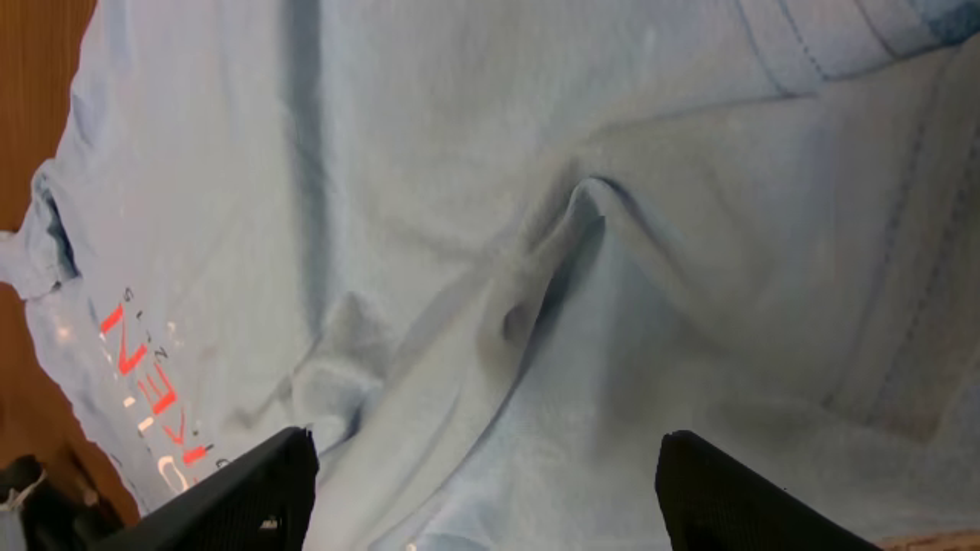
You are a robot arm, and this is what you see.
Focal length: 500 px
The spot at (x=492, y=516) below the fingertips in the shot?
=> Yes.
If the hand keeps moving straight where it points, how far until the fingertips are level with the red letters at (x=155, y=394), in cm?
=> ~23.2 centimetres.
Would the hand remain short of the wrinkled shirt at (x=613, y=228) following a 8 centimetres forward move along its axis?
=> No.
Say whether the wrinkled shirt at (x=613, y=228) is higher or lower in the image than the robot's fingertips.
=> Higher.
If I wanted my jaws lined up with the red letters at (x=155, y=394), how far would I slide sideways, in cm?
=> Left: 25.5 centimetres.
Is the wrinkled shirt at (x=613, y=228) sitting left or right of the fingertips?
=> Right.
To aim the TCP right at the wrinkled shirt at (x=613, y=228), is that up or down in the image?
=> Up.
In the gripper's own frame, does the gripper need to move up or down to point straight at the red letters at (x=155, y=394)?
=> Down.
